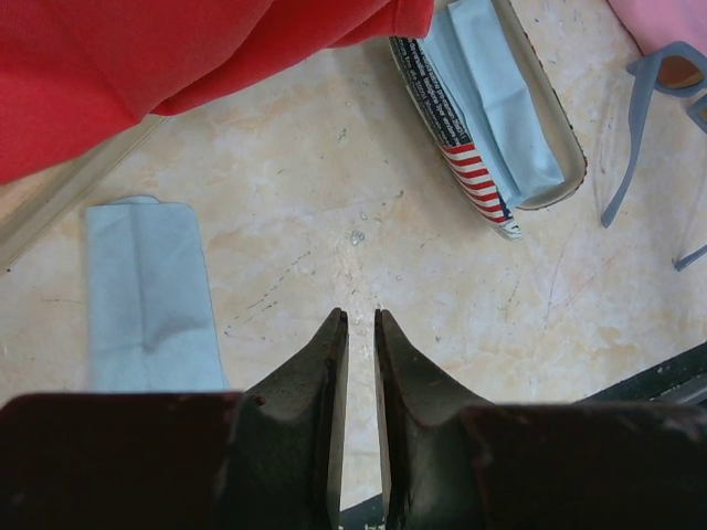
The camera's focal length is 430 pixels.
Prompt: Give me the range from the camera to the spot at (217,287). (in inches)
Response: 9.5 in

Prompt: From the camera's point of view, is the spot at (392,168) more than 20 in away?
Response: no

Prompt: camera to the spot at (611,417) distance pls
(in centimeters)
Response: 3.3 cm

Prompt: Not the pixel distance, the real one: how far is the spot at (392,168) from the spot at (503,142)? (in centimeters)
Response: 7.6 cm

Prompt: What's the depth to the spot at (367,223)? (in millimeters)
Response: 277 mm

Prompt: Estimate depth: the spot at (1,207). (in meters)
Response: 0.162 m

